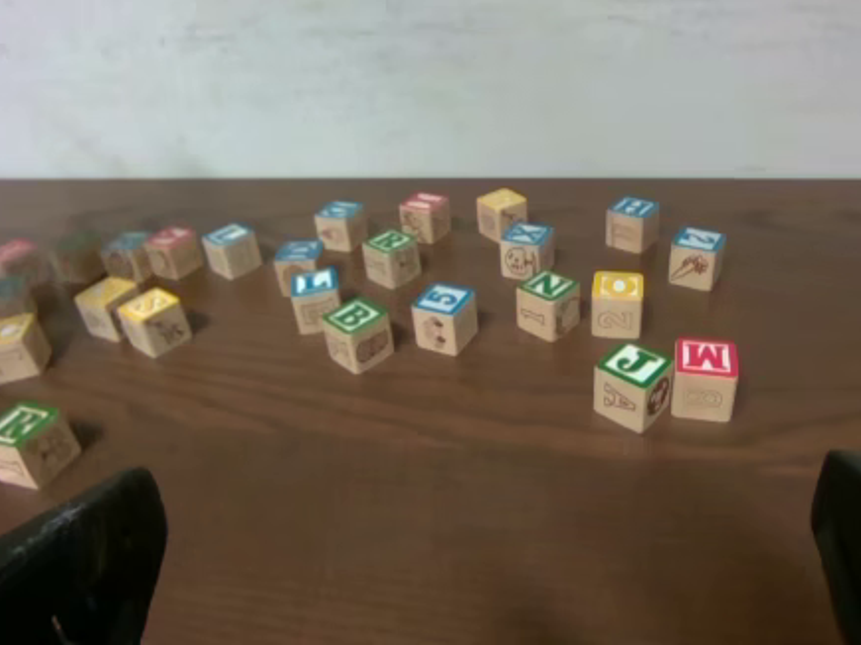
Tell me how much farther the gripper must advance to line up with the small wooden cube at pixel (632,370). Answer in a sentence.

The approach-axis offset between the TCP and the small wooden cube at pixel (632,370) is 0.206 m.

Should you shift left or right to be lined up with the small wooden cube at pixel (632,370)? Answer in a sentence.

Relative to my fingers, the small wooden cube at pixel (632,370) is on my right.

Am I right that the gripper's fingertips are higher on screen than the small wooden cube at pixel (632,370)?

No.

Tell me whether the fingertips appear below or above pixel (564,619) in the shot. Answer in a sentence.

The fingertips appear above pixel (564,619) in the shot.

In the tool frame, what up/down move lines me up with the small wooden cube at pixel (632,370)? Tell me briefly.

Shift 0.102 m down.

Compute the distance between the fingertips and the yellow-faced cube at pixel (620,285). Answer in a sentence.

The yellow-faced cube at pixel (620,285) sits 0.312 m from the gripper's fingertips.

